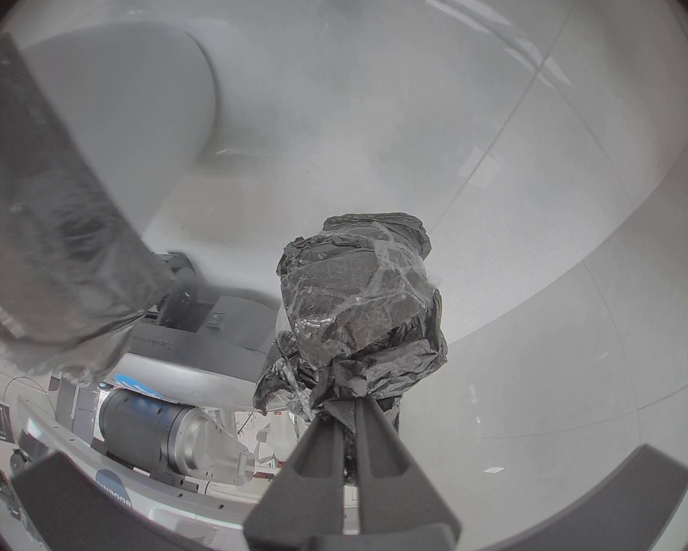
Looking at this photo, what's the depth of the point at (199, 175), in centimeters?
approx. 23.7 centimeters
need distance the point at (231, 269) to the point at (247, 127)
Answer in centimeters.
approx. 28.0 centimeters
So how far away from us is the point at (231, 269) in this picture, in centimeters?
approx. 40.1 centimeters
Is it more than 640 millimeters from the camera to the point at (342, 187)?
no
